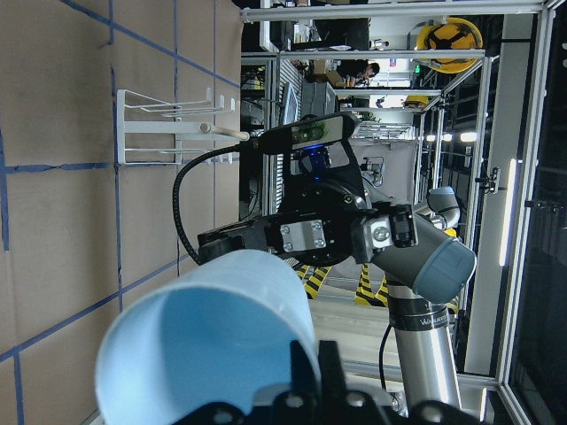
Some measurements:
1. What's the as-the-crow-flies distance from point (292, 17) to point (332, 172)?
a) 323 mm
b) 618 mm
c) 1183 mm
c
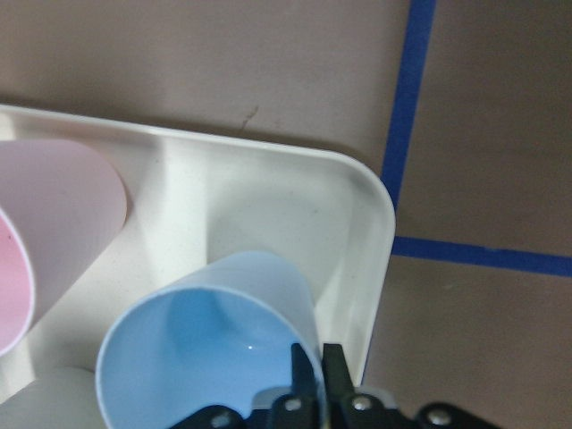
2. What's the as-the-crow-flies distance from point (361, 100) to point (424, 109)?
28 mm
